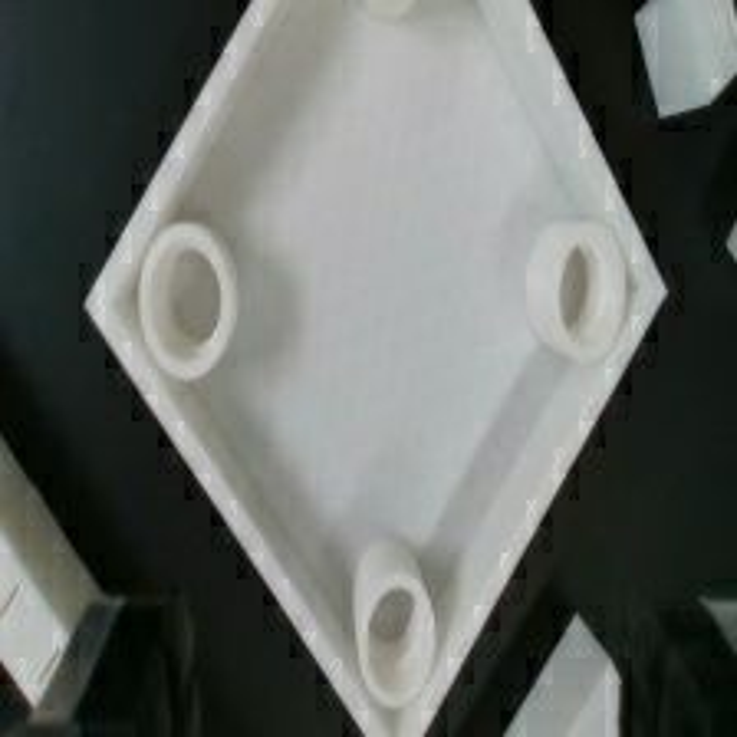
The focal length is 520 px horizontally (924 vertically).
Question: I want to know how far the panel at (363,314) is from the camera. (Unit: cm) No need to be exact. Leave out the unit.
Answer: 23

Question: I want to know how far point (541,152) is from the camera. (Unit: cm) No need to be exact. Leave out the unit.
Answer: 23

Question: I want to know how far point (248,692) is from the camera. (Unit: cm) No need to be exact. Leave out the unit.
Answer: 24

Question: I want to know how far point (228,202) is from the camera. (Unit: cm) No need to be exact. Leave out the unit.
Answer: 22

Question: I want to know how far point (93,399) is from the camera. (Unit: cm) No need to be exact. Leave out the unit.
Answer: 22

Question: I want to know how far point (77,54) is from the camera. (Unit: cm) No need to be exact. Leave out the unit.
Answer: 21

